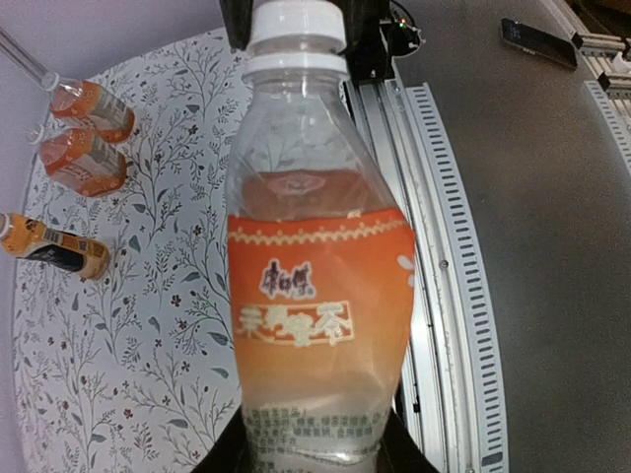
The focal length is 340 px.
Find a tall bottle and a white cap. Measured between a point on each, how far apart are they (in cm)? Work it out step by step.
Tall bottle: pixel (320, 238), depth ~ 6.0 cm
White cap: pixel (286, 19), depth ~ 7.6 cm
Offset across the image ~ 5.7 cm
Depth offset = 7.6 - 6.0 = 1.6 cm
Total distance = sqrt(offset across the image**2 + depth offset**2) = sqrt(5.7**2 + 1.6**2) = 5.9 cm
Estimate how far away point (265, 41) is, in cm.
7.9
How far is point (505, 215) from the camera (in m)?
0.404
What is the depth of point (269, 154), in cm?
7.3
